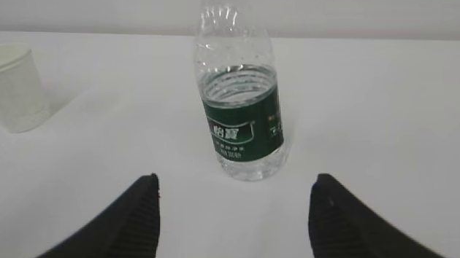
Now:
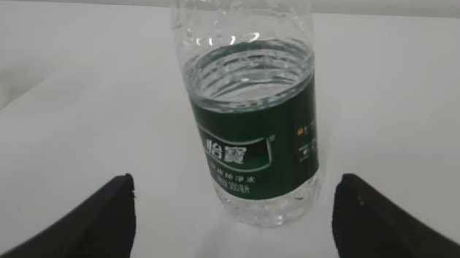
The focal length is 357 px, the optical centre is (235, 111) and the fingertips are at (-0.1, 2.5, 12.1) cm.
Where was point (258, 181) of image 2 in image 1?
[246, 149]
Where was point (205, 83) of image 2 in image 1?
[211, 92]
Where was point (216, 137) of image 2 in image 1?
[220, 123]
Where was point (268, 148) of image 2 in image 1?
[251, 128]
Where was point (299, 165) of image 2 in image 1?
[271, 139]
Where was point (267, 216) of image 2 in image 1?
[252, 172]
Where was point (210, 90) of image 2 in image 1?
[215, 96]
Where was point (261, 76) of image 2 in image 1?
[246, 87]
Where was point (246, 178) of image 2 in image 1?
[238, 148]
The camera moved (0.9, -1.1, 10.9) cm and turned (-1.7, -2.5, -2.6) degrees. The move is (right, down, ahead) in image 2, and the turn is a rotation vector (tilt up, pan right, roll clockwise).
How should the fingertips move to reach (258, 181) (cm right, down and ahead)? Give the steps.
Match in image 1: (246, 149)
Lens distortion: small
Corrected for the turn = (246, 149) rotated by (1.7, 2.5, 2.6) degrees = (260, 139)
Disparity in y = 139 − 181 = -42 px
Pixels from centre = 139 − 111 = 28 px
Depth = (focal length × move down − pixels from centre × move ahead) / disparity = (357 × (-1.1) − 28 × 10.9) / (-42) = (-392.7 − 305.2) / (-42) = -697.9 / (-42) = 16.6 cm
Right of the camera = (x − centre x) × depth / focal length = (258 − 235) × 16.6 / 357 = 1.1 cm
Down from the camera = (y − centre y) × depth / focal length = (181 − 111) × 16.6 / 357 = 3.3 cm
Offset = (right, down, depth) − fingertips = (1.1, 3.3, 16.6) − (-0.1, 2.5, 12.1) = (1.2, 0.8, 4.5) cm
Would closing now pinch that exact spot? no
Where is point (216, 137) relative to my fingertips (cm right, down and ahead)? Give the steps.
Match in image 1: (220, 123)
Lens distortion: small
Corrected for the turn = (220, 123) rotated by (1.7, 2.5, 2.6) degrees = (235, 112)
Disparity in y = 112 − 137 = -25 px
Pixels from centre = 112 − 111 = 1 px
Depth = (focal length × move down − pixels from centre × move ahead) / disparity = (357 × (-1.1) − 1 × 10.9) / (-25) = (-392.7 − 10.9) / (-25) = -403.6 / (-25) = 16.1 cm
Right of the camera = (x − centre x) × depth / focal length = (216 − 235) × 16.1 / 357 = -0.9 cm
Down from the camera = (y − centre y) × depth / focal length = (137 − 111) × 16.1 / 357 = 1.2 cm
Offset = (right, down, depth) − fingertips = (-0.9, 1.2, 16.1) − (-0.1, 2.5, 12.1) = (-0.8, -1.3, 4.0) cm
Would closing now pinch that exact spot? no
